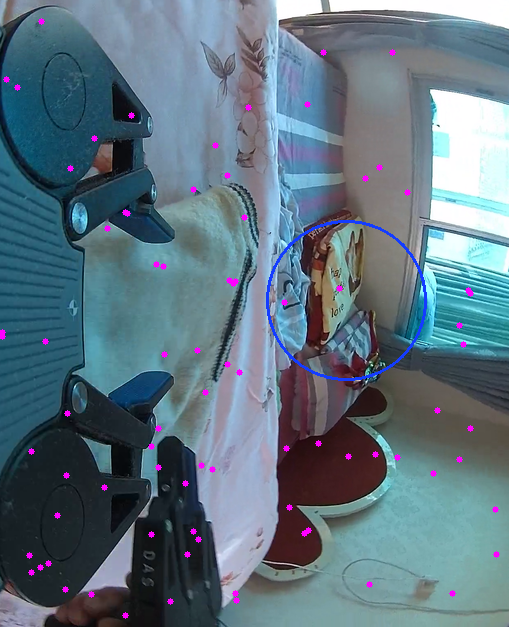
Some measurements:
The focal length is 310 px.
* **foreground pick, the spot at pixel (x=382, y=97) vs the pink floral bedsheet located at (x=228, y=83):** pink floral bedsheet located at (x=228, y=83)
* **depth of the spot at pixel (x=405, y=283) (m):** 1.67
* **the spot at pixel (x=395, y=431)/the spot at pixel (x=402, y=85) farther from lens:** spot at pixel (x=395, y=431)
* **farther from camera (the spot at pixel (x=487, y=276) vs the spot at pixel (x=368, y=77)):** spot at pixel (x=487, y=276)
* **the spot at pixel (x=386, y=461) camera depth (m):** 1.43
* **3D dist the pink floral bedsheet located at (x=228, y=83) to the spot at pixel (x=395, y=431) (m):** 2.00
